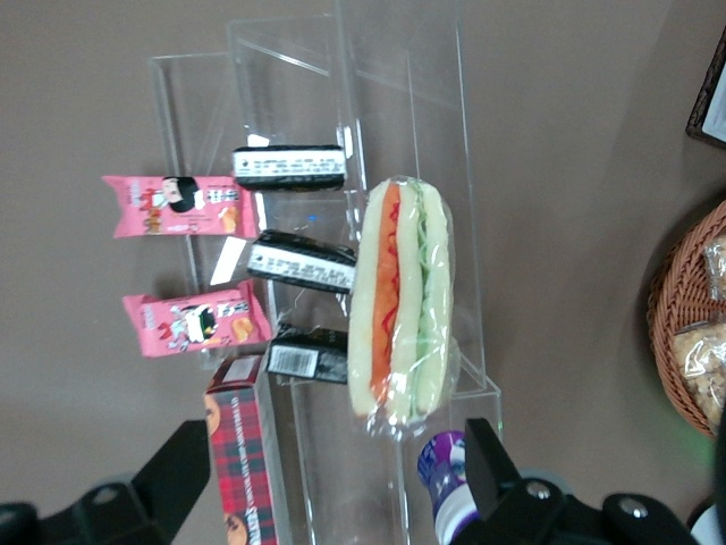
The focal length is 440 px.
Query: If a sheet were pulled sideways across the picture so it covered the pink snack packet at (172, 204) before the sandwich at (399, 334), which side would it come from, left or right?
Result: left
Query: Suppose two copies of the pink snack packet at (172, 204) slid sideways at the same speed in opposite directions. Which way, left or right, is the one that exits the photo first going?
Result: left
